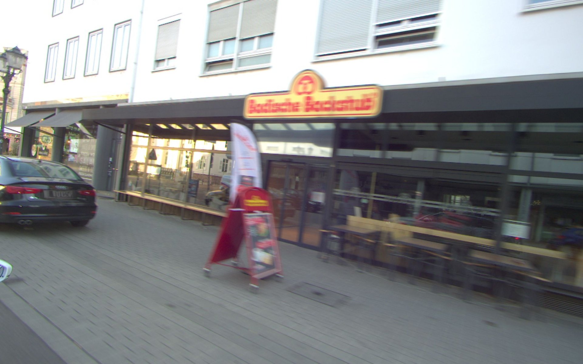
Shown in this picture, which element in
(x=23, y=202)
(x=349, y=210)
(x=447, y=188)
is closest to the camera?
(x=23, y=202)

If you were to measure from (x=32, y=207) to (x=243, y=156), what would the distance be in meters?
3.97

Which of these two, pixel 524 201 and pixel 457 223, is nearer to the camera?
pixel 457 223

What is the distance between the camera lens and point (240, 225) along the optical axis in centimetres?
472

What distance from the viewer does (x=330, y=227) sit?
6753 millimetres

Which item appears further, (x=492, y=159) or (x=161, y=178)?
(x=161, y=178)

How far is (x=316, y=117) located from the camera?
558 cm

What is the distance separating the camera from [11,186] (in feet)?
17.6

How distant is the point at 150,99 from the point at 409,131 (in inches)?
364

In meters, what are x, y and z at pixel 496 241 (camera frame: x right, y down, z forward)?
(3.69, 0.90, 5.42)

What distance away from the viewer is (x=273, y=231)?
188 inches

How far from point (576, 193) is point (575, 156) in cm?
382

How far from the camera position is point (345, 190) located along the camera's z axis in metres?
7.07

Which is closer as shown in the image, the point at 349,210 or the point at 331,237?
the point at 331,237

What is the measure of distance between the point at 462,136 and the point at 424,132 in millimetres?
1070

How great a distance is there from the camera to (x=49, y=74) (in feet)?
53.9

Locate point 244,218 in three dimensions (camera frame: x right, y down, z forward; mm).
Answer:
(-763, 438, 4733)

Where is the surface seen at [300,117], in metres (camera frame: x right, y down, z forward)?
(0.14, -1.36, 5.78)

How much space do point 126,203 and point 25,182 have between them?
6.28 meters

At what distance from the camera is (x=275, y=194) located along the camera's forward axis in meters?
9.84

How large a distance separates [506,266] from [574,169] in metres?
19.1

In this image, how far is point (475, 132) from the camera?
682cm

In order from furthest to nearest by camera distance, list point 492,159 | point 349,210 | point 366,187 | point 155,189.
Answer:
point 155,189 → point 492,159 → point 366,187 → point 349,210
